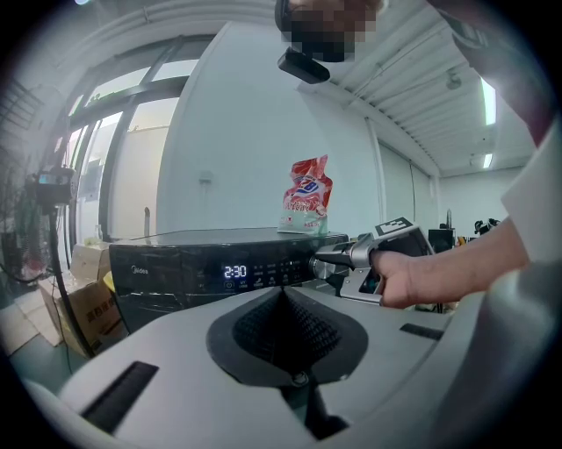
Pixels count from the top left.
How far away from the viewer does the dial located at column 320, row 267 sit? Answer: I'd say 26.6 centimeters.
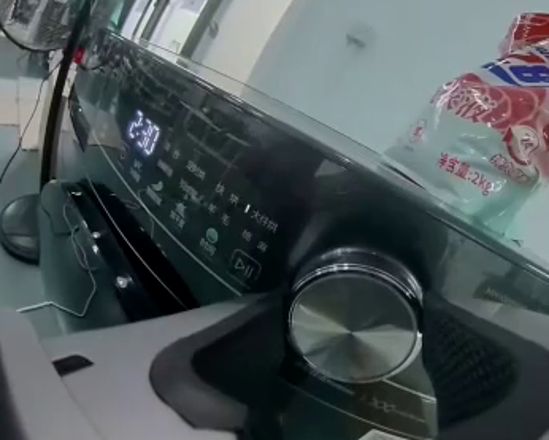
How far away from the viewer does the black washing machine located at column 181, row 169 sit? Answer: I'd say 14.9 centimeters.
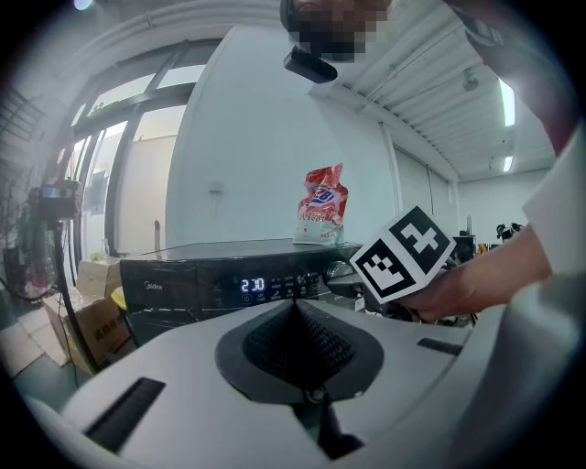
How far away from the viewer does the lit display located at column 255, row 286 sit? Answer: I'd say 23.8 centimeters.
